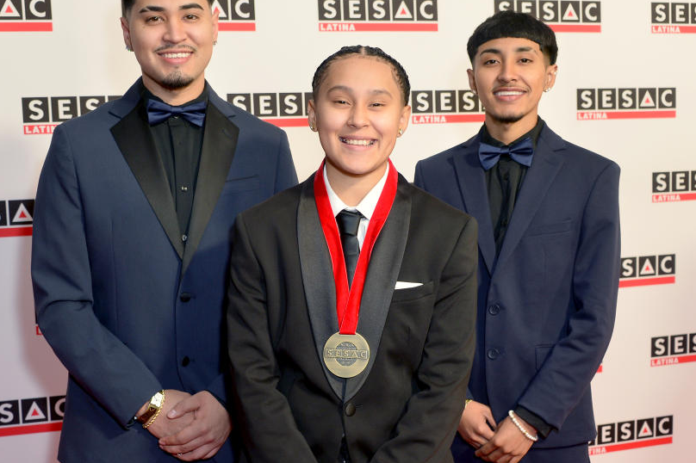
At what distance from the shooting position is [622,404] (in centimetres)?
397

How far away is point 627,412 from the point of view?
3.99m

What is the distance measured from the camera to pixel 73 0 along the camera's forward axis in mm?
3124

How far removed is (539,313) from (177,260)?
42.4 inches

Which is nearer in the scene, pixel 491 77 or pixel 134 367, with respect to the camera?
pixel 134 367

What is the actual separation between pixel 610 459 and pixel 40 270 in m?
2.98

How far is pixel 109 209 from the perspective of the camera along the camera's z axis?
209cm

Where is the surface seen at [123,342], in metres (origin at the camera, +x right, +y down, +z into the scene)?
(-0.60, 0.29, 2.11)

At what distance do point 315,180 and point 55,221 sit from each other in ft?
2.26

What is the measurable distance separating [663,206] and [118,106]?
2.79 m

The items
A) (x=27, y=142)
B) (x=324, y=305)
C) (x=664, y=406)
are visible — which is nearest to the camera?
(x=324, y=305)

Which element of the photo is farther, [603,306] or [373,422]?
[603,306]

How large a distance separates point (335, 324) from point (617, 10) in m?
2.70

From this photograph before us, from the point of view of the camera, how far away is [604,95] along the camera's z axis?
12.8ft

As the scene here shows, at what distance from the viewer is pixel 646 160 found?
3.98m

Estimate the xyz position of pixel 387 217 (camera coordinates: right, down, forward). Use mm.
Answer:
(91, -33, 1943)

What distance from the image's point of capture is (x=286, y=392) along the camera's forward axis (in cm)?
188

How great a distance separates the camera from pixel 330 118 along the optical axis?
1.93 meters

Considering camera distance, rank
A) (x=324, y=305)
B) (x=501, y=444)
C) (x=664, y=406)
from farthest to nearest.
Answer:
(x=664, y=406), (x=501, y=444), (x=324, y=305)

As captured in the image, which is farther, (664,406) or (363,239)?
(664,406)

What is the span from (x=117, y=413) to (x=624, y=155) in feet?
9.24

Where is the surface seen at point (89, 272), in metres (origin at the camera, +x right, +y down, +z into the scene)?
(-0.68, 0.11, 2.09)

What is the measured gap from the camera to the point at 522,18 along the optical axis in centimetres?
259
